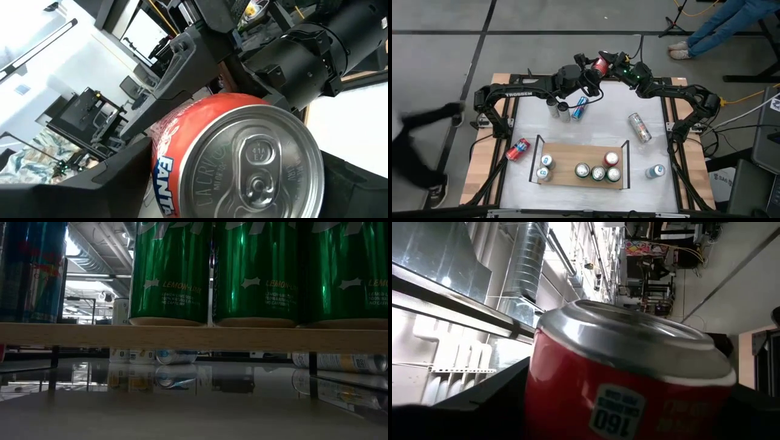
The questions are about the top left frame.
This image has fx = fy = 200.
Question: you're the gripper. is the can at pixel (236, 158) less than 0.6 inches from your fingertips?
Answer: no

